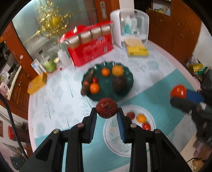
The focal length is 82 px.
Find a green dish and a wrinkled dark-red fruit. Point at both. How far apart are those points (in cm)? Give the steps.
Green dish: pixel (130, 79), depth ~ 35.4 cm
Wrinkled dark-red fruit: pixel (106, 109), depth ~ 10.6 cm
Gap in the image plane ~ 13.2 cm
Depth gap = 35.4 - 10.6 = 24.8 cm
Straight-line distance = sqrt(gap in the image plane**2 + depth gap**2) = sqrt(13.2**2 + 24.8**2) = 28.1 cm
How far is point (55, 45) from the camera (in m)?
0.47
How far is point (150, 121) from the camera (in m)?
0.26
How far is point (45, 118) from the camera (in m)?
0.32
